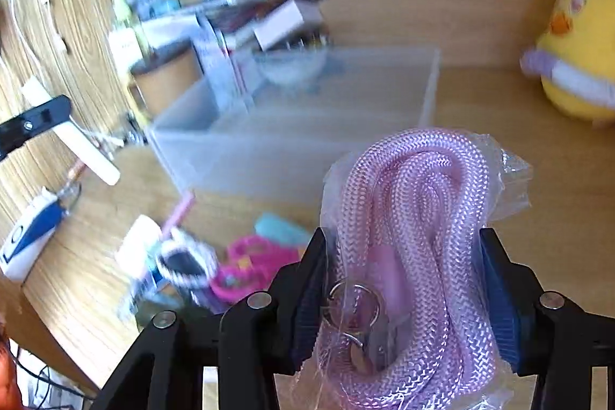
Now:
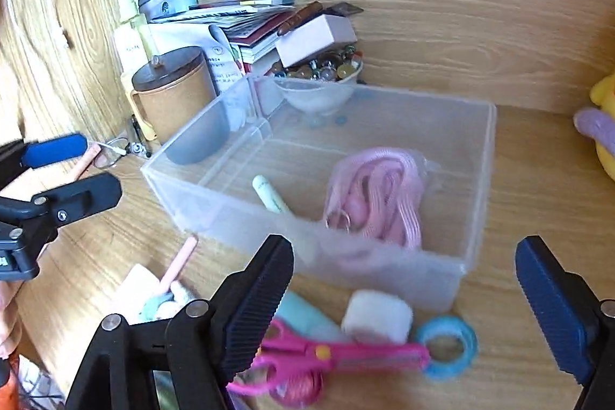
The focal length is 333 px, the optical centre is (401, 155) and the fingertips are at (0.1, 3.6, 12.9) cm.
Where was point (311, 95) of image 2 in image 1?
[288, 70]
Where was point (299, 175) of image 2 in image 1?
[284, 138]
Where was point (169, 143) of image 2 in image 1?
[164, 116]
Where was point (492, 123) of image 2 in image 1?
[437, 62]
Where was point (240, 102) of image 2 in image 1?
[226, 84]
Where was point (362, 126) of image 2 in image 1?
[334, 92]
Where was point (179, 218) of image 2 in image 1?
[177, 179]
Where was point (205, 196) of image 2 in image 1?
[199, 158]
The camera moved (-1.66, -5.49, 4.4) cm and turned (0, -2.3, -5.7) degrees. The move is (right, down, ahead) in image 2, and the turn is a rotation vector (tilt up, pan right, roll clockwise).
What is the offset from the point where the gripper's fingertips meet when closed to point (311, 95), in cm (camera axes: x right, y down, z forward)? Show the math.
Same point in image 1: (288, 70)
Lens distortion: too large to triangulate
Estimated depth ≈ 32.0 cm
Right of the camera ≈ -9.0 cm
Down from the camera ≈ -5.9 cm
From the fingertips = (right, down, depth) - fingertips = (-9.0, -5.9, 32.0) - (0.1, 3.6, 12.9) = (-9.1, -9.5, 19.1) cm
Would the fingertips close on that exact spot? no
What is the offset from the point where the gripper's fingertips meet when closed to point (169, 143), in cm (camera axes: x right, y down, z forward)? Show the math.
Same point in image 1: (164, 116)
Lens distortion: too large to triangulate
Estimated depth ≈ 23.1 cm
Right of the camera ≈ -19.6 cm
Down from the camera ≈ -1.0 cm
From the fingertips = (right, down, depth) - fingertips = (-19.6, -1.0, 23.1) - (0.1, 3.6, 12.9) = (-19.7, -4.6, 10.2) cm
Would the fingertips close on that exact spot? no
